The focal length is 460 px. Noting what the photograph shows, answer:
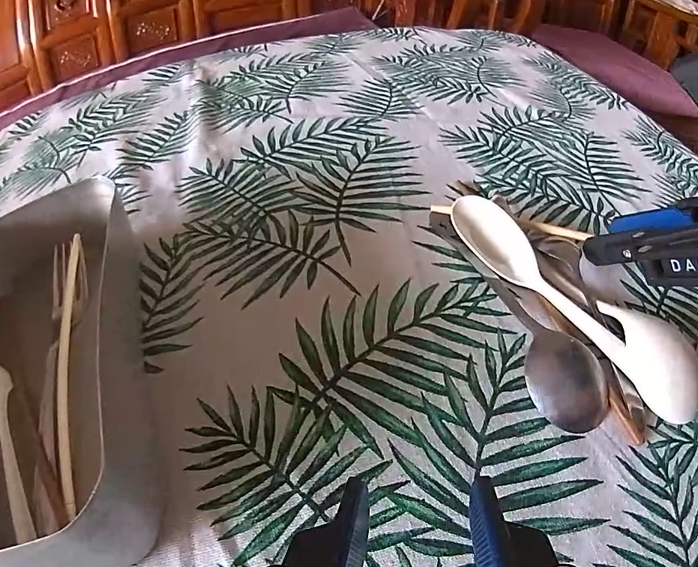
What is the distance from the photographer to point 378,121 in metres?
0.380

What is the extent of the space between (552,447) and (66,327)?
0.250m

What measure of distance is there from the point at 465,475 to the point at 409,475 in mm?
23

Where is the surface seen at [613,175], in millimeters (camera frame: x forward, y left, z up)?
(339, -217, 102)

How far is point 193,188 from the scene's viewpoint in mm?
319

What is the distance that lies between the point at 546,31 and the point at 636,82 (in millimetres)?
341

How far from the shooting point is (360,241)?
271mm

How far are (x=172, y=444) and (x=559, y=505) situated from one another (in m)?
0.170

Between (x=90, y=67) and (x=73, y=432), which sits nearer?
(x=73, y=432)

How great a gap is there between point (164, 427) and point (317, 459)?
0.241 feet

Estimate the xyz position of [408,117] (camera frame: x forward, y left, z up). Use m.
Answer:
(0.390, -0.047, 0.149)

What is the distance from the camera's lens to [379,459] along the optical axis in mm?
178

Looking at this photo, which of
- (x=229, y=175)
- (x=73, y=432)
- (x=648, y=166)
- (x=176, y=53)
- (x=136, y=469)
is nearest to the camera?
(x=136, y=469)

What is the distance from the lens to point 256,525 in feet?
0.525

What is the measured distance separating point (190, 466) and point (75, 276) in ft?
0.456

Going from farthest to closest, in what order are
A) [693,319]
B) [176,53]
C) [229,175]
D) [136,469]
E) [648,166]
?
[176,53]
[648,166]
[229,175]
[693,319]
[136,469]

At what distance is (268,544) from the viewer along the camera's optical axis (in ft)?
0.507

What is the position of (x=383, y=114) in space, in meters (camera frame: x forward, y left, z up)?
(0.394, -0.026, 0.152)

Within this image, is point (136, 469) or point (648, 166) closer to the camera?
point (136, 469)

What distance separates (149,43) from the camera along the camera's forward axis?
40.07 inches

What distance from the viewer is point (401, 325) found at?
0.227m

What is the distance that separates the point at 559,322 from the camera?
0.738ft
